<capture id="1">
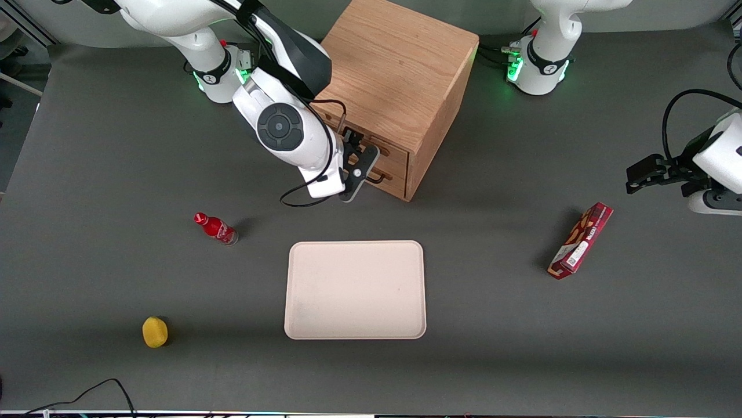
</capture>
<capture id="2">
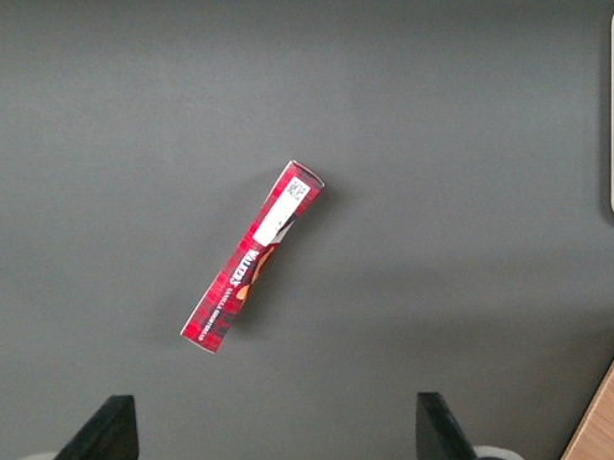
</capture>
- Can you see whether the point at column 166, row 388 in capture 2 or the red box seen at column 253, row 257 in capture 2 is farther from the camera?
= point at column 166, row 388 in capture 2
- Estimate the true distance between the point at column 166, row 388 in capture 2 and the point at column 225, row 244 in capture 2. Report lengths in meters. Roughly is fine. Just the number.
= 0.20
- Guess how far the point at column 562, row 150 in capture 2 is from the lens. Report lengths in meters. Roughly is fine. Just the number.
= 0.55
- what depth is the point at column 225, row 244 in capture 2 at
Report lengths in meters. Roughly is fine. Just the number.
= 0.56
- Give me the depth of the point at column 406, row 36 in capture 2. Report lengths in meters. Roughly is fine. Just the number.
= 0.53
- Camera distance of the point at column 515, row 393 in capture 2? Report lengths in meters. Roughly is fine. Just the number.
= 0.59
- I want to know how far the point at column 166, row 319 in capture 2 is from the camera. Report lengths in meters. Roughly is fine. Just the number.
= 0.58
